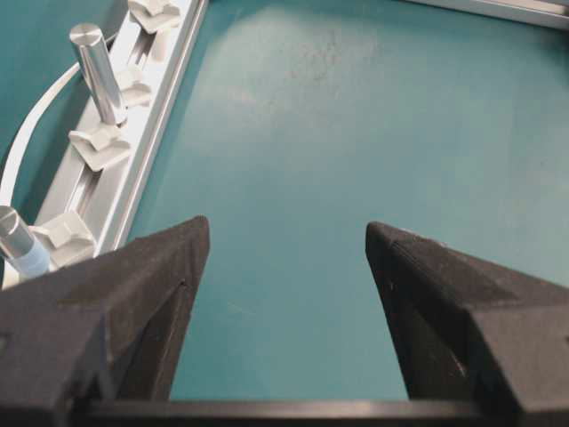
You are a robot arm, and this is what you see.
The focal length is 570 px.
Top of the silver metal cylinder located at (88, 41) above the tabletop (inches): 3.2
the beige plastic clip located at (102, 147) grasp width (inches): 0.8
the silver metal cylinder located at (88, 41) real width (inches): 0.4
